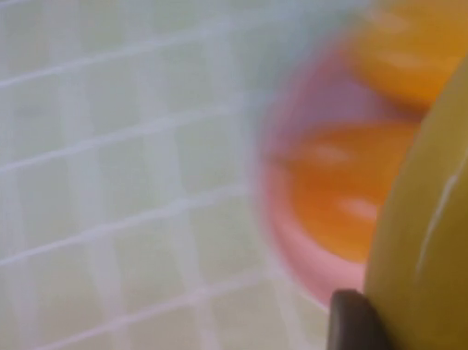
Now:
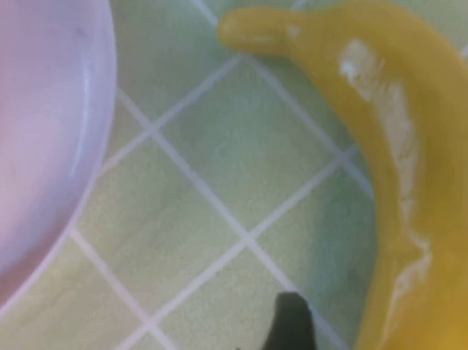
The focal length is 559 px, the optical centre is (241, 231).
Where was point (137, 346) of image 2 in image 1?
out of view
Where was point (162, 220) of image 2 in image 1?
out of view
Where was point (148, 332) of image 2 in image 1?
out of view
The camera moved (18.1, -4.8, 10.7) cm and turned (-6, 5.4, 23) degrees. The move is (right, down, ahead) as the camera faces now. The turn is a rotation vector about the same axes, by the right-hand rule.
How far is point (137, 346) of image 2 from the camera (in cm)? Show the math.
Match in image 1: out of view, so can't triangulate
Depth: about 18.3 cm
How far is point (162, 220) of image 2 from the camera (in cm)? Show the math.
Match in image 1: out of view, so can't triangulate
Depth: about 19.1 cm
